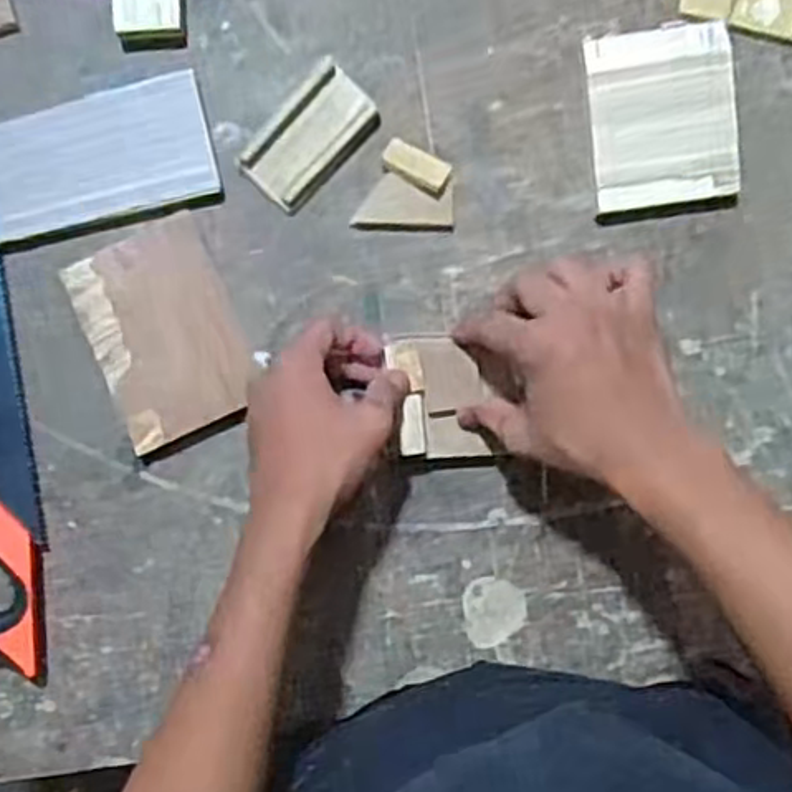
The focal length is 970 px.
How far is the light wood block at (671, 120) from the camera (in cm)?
58.4
